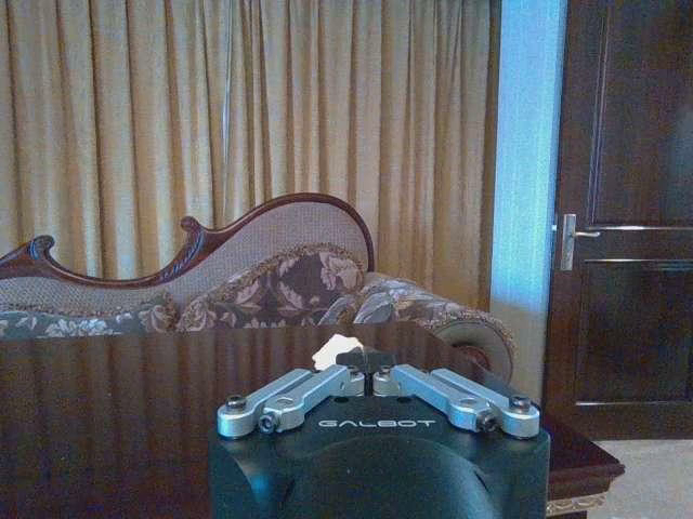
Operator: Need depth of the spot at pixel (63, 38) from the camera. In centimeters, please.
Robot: Approximately 203.1 cm.
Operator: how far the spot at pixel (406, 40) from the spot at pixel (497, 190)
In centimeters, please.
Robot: 104.5 cm
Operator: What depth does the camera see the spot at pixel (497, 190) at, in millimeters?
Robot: The depth is 2175 mm.
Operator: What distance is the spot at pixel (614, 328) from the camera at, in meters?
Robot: 1.770 m, roughly.
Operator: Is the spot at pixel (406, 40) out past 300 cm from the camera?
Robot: no
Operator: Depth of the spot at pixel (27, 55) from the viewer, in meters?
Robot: 2.001 m from the camera.
